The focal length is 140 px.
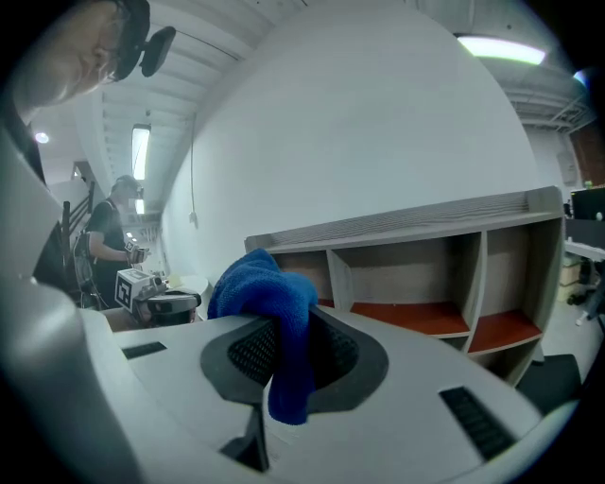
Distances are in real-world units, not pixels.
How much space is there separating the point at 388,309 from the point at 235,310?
1.331ft

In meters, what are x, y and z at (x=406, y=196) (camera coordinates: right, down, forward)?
(0.271, -0.107, 0.310)

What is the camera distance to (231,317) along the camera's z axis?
0.246ft

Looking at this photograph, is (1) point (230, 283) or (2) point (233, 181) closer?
(1) point (230, 283)

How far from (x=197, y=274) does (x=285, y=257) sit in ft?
4.376

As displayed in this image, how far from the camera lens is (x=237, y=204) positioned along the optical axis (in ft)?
2.349

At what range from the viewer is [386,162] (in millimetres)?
324

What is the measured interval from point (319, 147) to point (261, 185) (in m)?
0.298

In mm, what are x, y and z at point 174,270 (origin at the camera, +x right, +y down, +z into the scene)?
(-2649, 699, 2382)

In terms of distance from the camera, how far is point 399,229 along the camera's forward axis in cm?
30.6

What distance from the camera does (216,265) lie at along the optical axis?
964 millimetres

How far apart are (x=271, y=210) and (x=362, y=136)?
16.59 inches

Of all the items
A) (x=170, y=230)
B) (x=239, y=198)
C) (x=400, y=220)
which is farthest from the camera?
(x=170, y=230)

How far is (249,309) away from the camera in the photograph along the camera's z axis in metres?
0.087

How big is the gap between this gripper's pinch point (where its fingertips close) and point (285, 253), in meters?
0.457

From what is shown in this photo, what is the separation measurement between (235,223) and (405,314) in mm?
819

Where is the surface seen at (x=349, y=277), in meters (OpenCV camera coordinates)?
(0.143, 0.117, 0.398)

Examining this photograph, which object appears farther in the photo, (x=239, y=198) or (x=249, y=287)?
(x=239, y=198)

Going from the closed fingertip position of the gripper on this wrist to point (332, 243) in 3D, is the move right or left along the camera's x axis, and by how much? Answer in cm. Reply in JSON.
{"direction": "right", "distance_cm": 7.9}

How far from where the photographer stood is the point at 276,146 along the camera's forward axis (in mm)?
528

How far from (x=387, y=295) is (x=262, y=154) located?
719 millimetres

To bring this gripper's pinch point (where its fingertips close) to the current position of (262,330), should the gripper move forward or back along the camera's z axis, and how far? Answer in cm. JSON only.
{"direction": "back", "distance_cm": 3.8}

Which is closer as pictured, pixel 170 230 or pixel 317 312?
pixel 317 312

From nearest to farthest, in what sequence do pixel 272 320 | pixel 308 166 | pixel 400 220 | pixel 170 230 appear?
pixel 272 320, pixel 400 220, pixel 308 166, pixel 170 230

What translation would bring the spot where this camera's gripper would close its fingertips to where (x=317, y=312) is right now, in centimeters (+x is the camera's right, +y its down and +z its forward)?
(1.8, -0.4, -1.9)

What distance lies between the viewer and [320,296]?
1.615 feet

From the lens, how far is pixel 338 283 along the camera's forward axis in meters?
0.340
